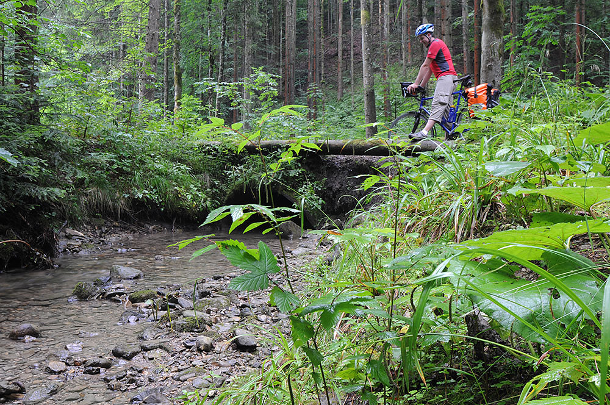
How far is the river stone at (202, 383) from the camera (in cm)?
244.3
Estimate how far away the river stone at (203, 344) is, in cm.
298.2
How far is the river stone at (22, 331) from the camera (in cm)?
326.0
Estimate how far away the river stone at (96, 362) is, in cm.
276.4
